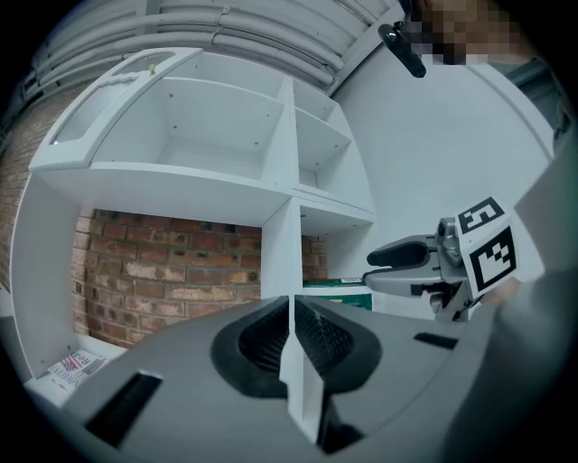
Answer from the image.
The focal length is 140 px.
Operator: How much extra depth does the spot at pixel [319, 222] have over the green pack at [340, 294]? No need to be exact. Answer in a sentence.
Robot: It's 4 inches deeper.
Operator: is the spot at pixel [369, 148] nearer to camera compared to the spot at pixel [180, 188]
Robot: No
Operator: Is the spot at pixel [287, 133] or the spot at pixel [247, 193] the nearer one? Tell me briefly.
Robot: The spot at pixel [247, 193], I think.
